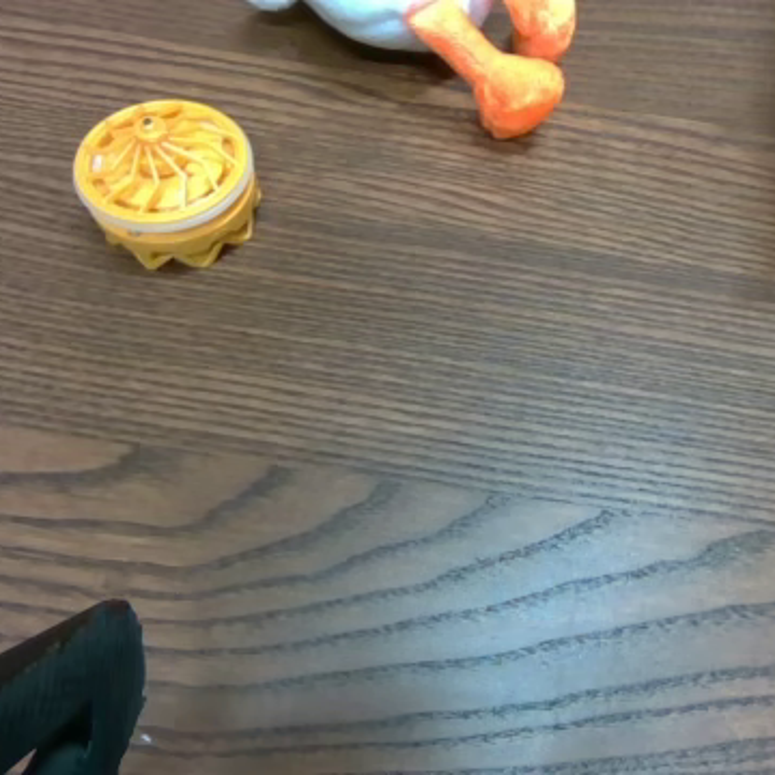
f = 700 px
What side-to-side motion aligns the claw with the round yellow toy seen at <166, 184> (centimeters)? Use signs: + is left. 9
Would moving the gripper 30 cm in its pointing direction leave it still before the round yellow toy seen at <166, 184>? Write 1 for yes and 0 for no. 0
